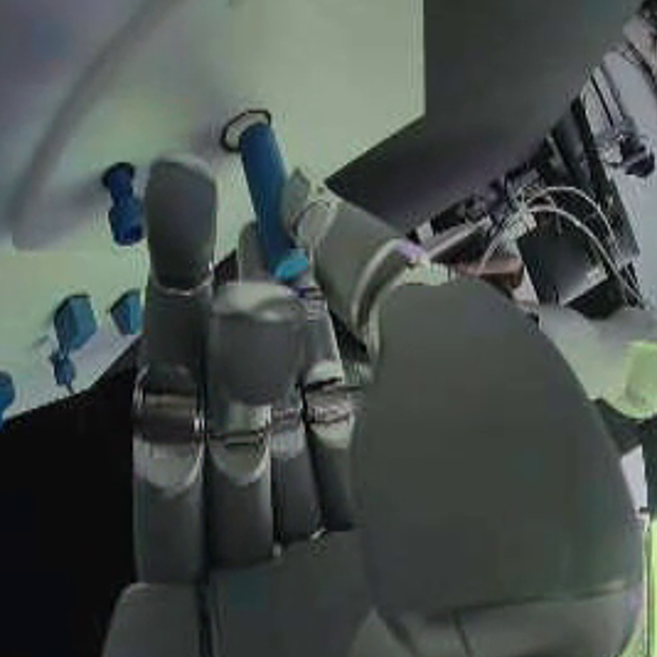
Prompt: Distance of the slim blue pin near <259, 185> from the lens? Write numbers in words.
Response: twelve centimetres

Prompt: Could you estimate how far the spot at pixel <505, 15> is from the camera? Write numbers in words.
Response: thirteen centimetres

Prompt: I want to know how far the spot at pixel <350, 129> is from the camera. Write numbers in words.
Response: seventeen centimetres

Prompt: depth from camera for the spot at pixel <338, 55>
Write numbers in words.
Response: twelve centimetres

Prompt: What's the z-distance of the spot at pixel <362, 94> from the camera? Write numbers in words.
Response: fifteen centimetres

